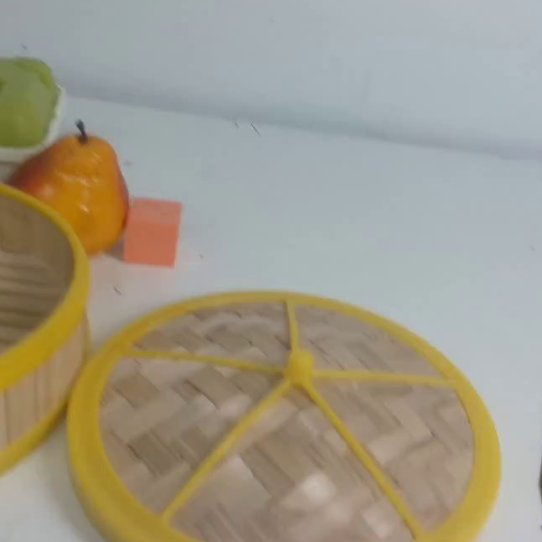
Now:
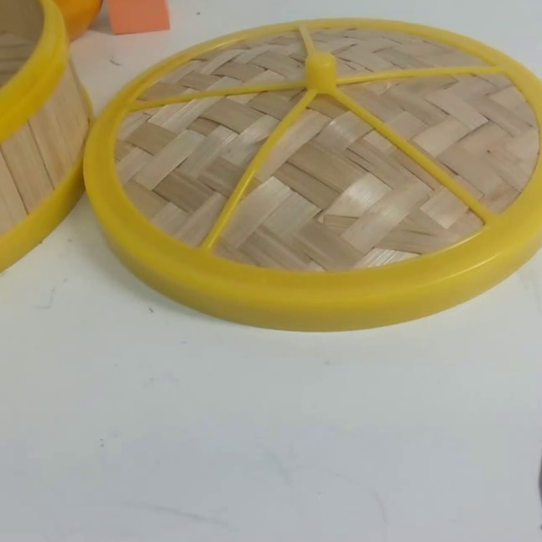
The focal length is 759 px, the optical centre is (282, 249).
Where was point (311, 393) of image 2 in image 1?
out of view
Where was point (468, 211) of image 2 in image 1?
[402, 523]
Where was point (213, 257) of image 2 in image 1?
[168, 528]
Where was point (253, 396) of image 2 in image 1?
out of view
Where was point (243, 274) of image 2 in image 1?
out of view
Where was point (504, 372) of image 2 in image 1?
out of view
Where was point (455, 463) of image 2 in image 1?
out of view
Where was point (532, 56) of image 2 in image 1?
[482, 367]
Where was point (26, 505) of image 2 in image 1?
out of view
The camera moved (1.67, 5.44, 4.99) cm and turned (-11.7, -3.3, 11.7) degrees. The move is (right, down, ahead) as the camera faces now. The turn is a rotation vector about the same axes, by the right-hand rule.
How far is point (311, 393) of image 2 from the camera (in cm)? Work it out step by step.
Same point in image 1: out of view, so can't triangulate
Depth ~ 27.2 cm
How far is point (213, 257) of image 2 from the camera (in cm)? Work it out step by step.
Same point in image 1: (168, 528)
Lens distortion: small
With the camera's turn undone = (168, 528) rotated by (11.7, 3.3, -11.7) degrees = (257, 374)
Parallax in y = 374 - 257 = 117 px
Pixels from centre = 374 - 249 = 125 px
Depth = (focal length * move down - pixels from centre * move ahead) / parallax = (759 * 5.44 - 125 * 4.99) / 117 = (4128.96 - 623.75) / 117 = 3505.21 / 117 = 30.0 cm
